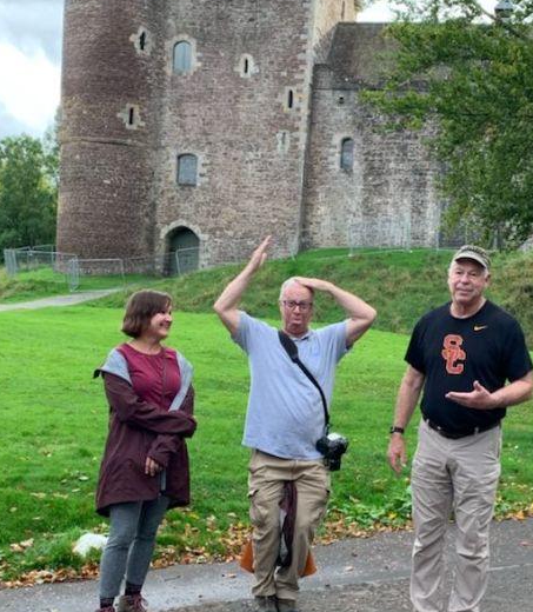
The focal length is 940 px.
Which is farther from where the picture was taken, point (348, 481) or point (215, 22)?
point (215, 22)

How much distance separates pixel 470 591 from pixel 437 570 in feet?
0.88

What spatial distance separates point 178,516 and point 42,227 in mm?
60734

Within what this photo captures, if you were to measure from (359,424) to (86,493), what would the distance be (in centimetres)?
510

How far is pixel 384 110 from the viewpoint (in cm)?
1702

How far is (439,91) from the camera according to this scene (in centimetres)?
1562

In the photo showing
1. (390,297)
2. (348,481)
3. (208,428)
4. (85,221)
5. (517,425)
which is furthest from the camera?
(85,221)

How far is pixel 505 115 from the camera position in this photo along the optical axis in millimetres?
14835

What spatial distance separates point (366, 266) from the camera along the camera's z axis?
1376 inches

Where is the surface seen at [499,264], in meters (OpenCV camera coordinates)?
(8.26, -1.49, 33.45)

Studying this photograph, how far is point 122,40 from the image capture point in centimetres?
4050

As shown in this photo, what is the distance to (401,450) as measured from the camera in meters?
6.21

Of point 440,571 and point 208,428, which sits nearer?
point 440,571

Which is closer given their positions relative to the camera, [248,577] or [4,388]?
[248,577]

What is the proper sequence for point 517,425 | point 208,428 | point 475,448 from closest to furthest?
point 475,448 → point 208,428 → point 517,425

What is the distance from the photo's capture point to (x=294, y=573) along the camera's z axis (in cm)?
608

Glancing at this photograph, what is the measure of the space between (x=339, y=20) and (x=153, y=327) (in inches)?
1664

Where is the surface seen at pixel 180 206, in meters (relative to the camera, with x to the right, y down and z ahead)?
(-3.88, -4.49, 42.34)

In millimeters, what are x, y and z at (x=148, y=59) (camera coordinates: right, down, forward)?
(-5240, -10975, 41472)

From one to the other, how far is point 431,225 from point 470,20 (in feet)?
78.9

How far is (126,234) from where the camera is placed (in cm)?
4138

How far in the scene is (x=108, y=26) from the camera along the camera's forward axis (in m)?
40.2

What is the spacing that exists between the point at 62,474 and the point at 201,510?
1509 millimetres
